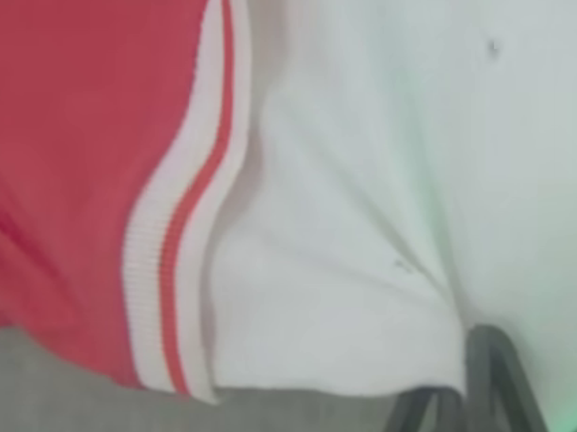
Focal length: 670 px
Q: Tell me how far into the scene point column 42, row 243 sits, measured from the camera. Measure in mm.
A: 153 millimetres
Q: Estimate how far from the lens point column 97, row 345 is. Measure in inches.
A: 5.8 inches
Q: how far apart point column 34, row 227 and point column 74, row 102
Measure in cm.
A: 2.7 centimetres
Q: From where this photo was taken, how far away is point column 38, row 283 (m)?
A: 0.154 metres
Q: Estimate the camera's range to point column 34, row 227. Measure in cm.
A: 15.4 centimetres
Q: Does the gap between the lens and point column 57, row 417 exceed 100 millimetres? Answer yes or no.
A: Yes
